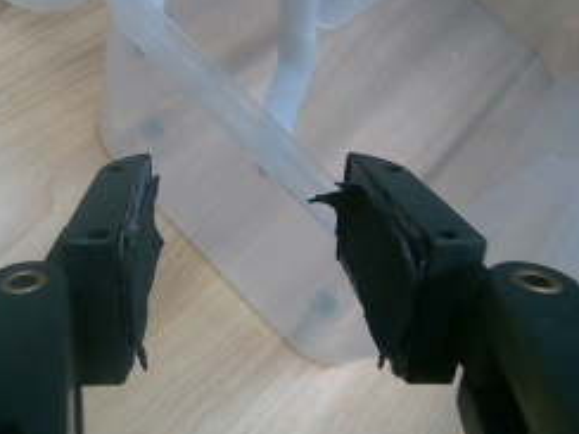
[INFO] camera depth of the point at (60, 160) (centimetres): 22.6
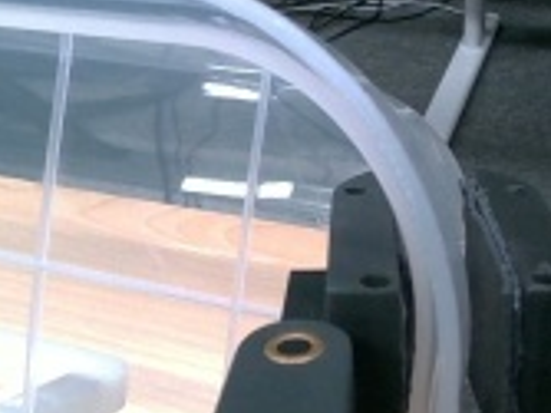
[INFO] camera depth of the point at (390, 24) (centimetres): 170.9
